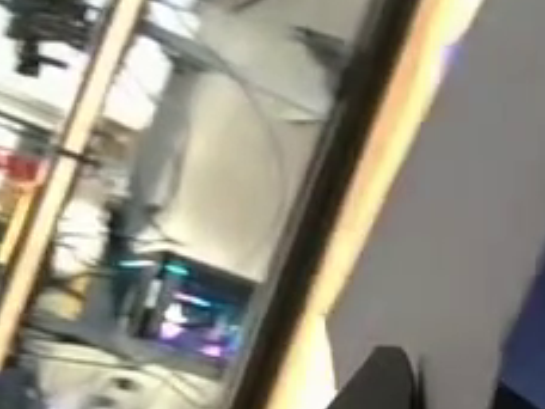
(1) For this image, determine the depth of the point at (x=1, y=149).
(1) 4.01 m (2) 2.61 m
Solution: (1)
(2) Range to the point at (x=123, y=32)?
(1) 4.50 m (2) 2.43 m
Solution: (2)
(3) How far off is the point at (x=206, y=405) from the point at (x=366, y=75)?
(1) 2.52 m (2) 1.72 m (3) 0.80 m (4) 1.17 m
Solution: (1)
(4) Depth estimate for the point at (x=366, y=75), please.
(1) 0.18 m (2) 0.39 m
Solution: (2)
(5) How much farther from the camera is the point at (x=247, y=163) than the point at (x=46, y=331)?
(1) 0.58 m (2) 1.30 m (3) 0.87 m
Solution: (3)
